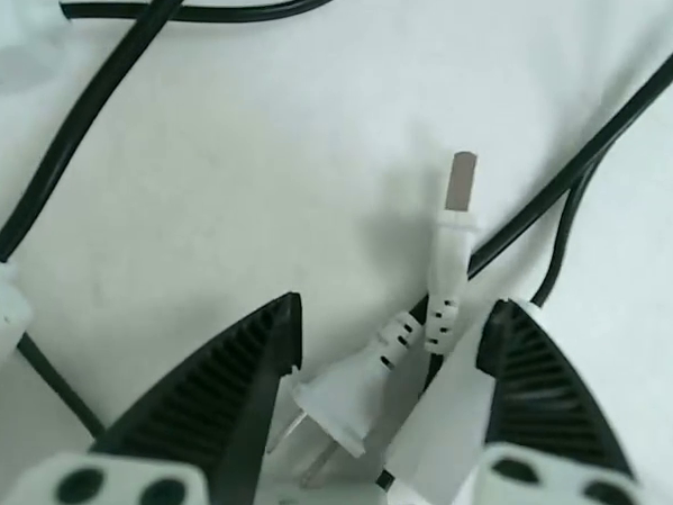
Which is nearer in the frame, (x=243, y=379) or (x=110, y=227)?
(x=243, y=379)

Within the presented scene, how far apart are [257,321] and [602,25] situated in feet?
0.44

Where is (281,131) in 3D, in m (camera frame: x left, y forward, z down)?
(0.016, 0.143, -0.034)

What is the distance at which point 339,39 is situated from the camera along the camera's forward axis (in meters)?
0.15

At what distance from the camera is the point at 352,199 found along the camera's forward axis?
0.14m

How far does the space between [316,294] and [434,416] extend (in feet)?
0.15

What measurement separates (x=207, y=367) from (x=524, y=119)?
0.11 m

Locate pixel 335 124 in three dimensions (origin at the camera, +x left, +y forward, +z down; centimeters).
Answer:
(0.0, 14.5, -3.7)

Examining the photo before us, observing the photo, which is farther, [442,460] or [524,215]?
[524,215]

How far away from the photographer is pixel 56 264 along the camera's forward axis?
0.14 meters

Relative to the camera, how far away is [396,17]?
148 millimetres

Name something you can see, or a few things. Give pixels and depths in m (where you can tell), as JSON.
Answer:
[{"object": "white plug", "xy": [351, 388], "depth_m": 0.133}, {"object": "black cords", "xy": [103, 90]}]

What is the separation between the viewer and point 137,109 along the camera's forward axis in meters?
0.14

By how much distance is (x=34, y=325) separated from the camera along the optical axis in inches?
5.34

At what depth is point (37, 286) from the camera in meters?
0.14

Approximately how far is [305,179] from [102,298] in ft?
0.21

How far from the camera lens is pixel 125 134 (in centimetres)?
14.0

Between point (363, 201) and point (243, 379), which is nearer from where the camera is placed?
point (243, 379)
